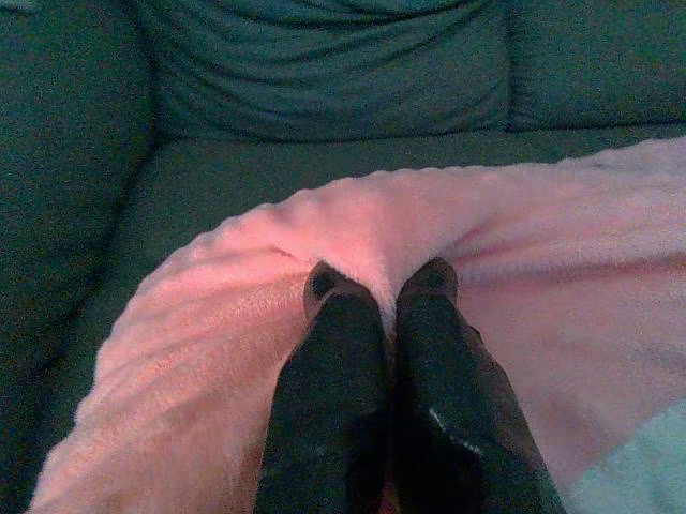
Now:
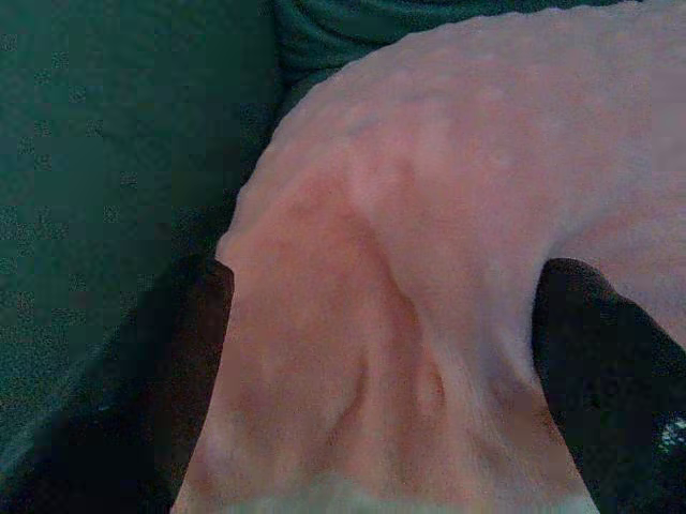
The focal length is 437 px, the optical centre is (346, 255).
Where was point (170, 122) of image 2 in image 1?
[78, 137]
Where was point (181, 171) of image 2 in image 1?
[82, 166]
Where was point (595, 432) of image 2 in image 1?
on the gripper
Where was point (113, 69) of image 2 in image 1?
[45, 97]
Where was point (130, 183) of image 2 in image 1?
[53, 161]
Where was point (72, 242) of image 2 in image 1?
[19, 180]
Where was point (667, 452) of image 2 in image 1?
on the gripper
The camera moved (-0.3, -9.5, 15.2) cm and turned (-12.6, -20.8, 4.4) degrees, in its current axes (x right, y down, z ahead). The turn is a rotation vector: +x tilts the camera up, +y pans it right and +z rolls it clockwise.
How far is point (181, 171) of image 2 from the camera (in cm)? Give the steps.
Same point in image 1: (82, 166)
Lens distortion: small
Without the rotation = (82, 166) rotated by (12.6, 20.8, -4.4) degrees = (249, 93)
Disparity in y = 93 - 171 = -78 px
Pixels from centre = 93 - 255 = -162 px
Depth = (focal length * move down - pixels from centre * move ahead) / disparity = (437 * (-9.5) - (-162) * 15.2) / (-78) = (-4151.5 - (-2462.4)) / (-78) = -1689.1 / (-78) = 21.7 cm
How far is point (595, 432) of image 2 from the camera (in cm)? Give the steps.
Same point in image 1: it moves with the camera, so can't triangulate
Estimated depth ~ 7.2 cm
